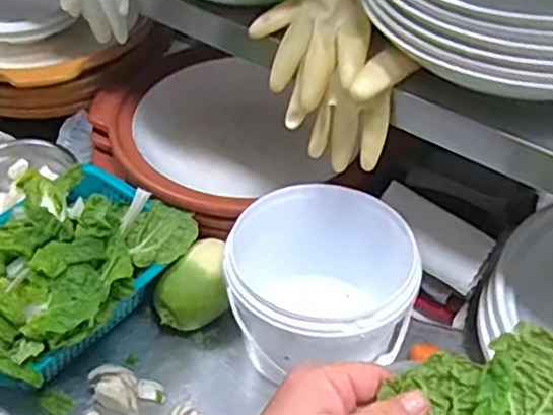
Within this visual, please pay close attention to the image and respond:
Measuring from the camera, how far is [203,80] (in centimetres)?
104.4

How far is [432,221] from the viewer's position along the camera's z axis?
2.654 feet

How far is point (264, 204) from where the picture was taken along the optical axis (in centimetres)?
76.3

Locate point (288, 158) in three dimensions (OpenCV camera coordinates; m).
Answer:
(0.017, -0.075, 1.039)

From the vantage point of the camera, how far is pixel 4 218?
806 mm

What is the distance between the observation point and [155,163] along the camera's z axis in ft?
3.033

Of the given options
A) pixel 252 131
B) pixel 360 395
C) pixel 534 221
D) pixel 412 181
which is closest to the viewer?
pixel 360 395

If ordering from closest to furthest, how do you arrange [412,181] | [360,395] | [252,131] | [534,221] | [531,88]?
[360,395] < [531,88] < [534,221] < [412,181] < [252,131]

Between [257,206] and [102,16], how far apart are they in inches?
13.05

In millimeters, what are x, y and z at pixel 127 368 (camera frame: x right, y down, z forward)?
(-177, 192, 771)

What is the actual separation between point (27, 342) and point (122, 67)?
48.2cm

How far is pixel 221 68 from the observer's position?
1061 millimetres

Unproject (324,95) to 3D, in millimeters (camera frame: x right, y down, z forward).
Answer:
(47, -114, 693)

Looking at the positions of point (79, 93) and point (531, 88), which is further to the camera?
point (79, 93)

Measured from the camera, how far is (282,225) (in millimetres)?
782

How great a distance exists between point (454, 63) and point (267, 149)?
16.88 inches

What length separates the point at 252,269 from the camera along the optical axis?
784 mm

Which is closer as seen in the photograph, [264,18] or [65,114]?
[264,18]

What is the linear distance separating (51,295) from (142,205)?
195mm

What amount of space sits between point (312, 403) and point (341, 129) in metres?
0.401

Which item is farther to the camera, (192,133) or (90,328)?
(192,133)

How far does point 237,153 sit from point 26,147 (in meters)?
0.316

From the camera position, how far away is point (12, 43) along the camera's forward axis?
1102 mm
